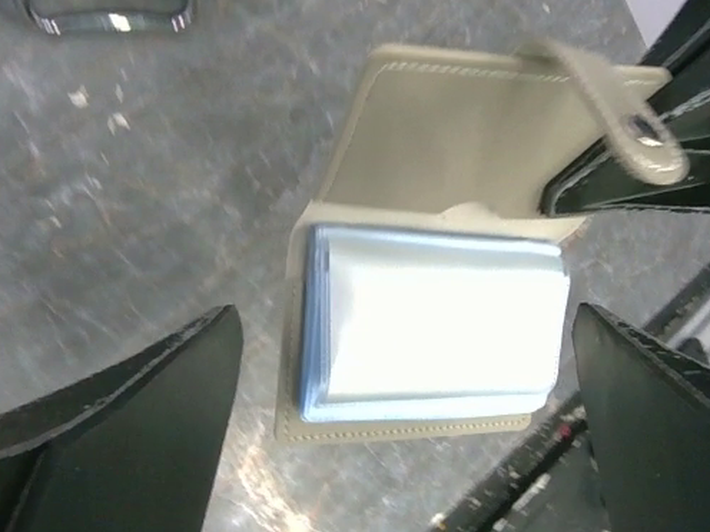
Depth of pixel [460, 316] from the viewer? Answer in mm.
The depth is 206 millimeters.
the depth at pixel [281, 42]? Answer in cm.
It's 45 centimeters away.
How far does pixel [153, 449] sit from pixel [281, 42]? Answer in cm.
About 39 centimeters apart.
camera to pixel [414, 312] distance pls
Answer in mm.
Approximately 200 millimeters.
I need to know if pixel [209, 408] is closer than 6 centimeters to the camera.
No
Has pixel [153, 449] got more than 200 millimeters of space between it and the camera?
No
